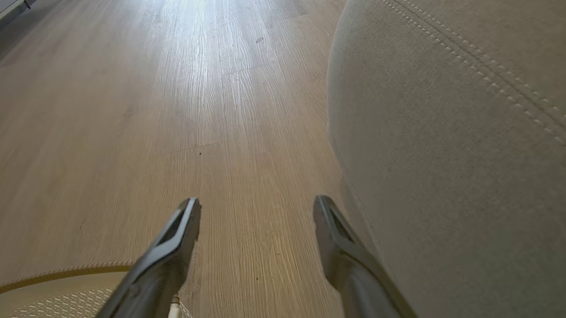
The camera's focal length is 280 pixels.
Who is nearer to the camera, the surface at (147, 31) or the surface at (317, 19)?
A. the surface at (147, 31)
B. the surface at (317, 19)
B.

Give an estimate of the distance between the surface at (317, 19) and the surface at (333, 310).
A. 92.3 cm
B. 50.4 cm
A.

Figure out whether the surface at (428, 177) or the surface at (333, 310) is nearer the camera.
A. the surface at (428, 177)
B. the surface at (333, 310)
A.

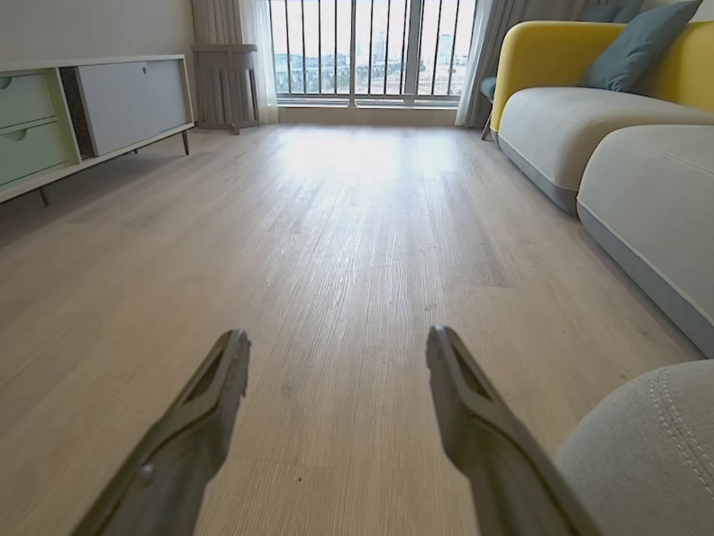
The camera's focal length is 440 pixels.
Who is nearer to the camera, the surface at (540, 319) or the surface at (647, 409)?
A. the surface at (540, 319)
B. the surface at (647, 409)
B.

Give an estimate of the distance between the surface at (81, 286) and the surface at (404, 197).
A. 114.1 cm
B. 230.2 cm
A.

Figure out whether the surface at (661, 301) or the surface at (404, 197) is nearer the camera.
A. the surface at (404, 197)
B. the surface at (661, 301)
B.

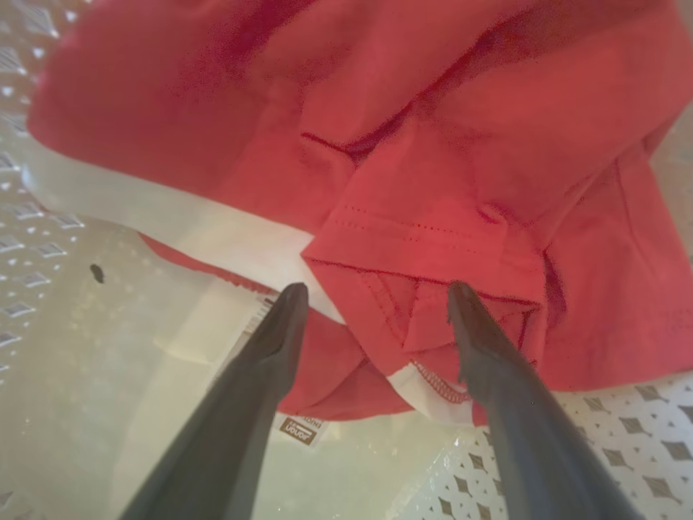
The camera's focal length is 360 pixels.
Who is nearer to the camera, the surface at (9, 147) or the surface at (243, 392)?
A. the surface at (9, 147)
B. the surface at (243, 392)
B.

Give an estimate of the distance between the surface at (169, 501) and the surface at (9, 147).
A. 2.4 cm
B. 6.3 cm
C. 3.9 cm
D. 10.3 cm
D.

Figure out whether the surface at (330, 481) or the surface at (447, 385) is nearer the camera.
A. the surface at (447, 385)
B. the surface at (330, 481)
A.

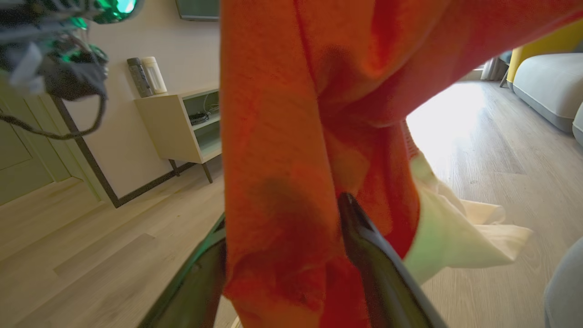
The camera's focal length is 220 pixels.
Who is nearer to the camera, the surface at (130, 116) or the surface at (88, 241)?
A. the surface at (88, 241)
B. the surface at (130, 116)
A.

Give an estimate of the distance between the surface at (200, 72) and the surface at (130, 116).
A. 54.4 cm
B. 154.5 cm
C. 91.7 cm
D. 32.3 cm
A.

Figure out whether the surface at (190, 205) or the surface at (508, 72) is nearer the camera.
A. the surface at (190, 205)
B. the surface at (508, 72)
A.

